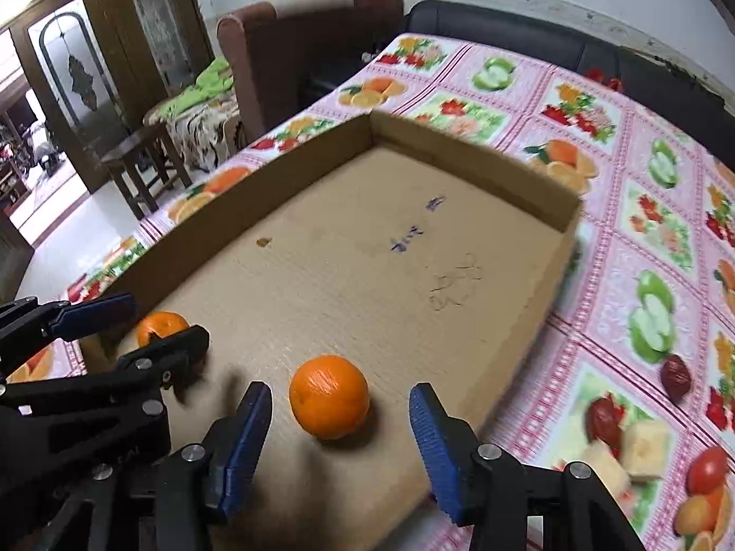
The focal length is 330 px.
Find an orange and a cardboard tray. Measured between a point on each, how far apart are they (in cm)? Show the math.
Orange: at (328, 391), depth ≈ 12.8 cm
Cardboard tray: at (416, 255), depth ≈ 20.3 cm
Difference in the image plane ≈ 8.6 cm
Depth difference = 20.3 - 12.8 = 7.5 cm
Straight-line distance = √(difference in the image plane² + depth difference²) = √(8.6² + 7.5²) = 11.4 cm
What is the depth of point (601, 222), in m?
0.204
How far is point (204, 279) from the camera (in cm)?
21.5
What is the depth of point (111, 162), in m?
1.321
